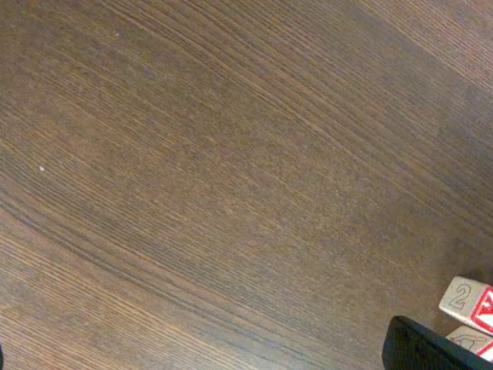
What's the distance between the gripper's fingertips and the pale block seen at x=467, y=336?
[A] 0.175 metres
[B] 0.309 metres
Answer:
B
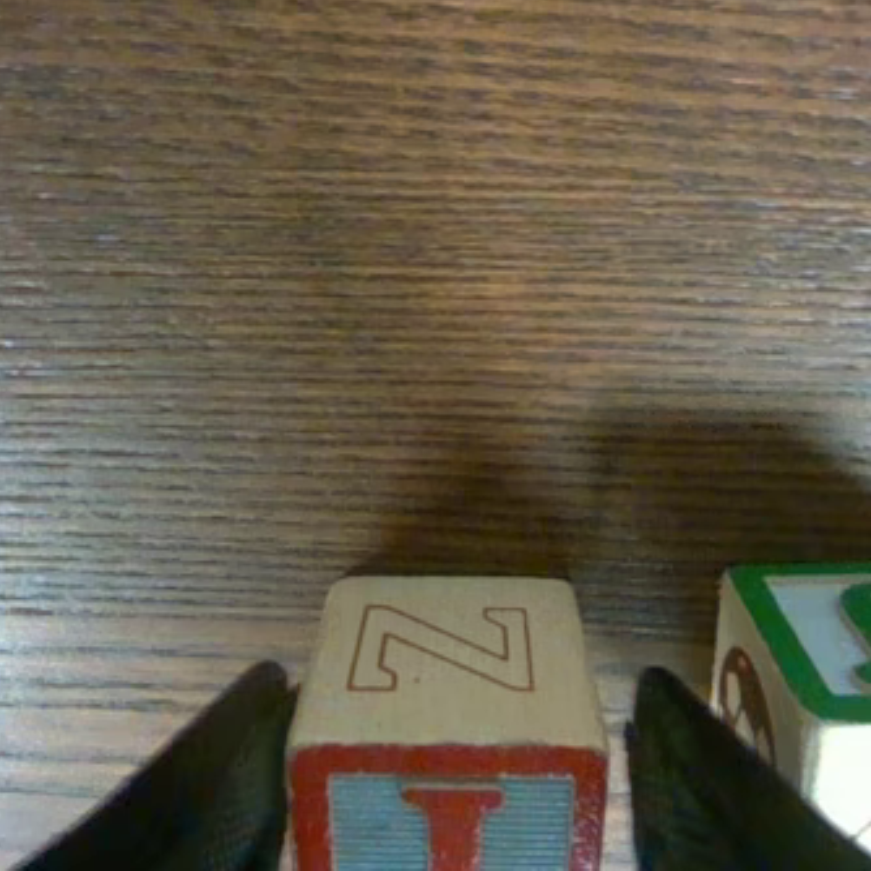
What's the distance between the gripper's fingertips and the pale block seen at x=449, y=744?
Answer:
0.021 metres
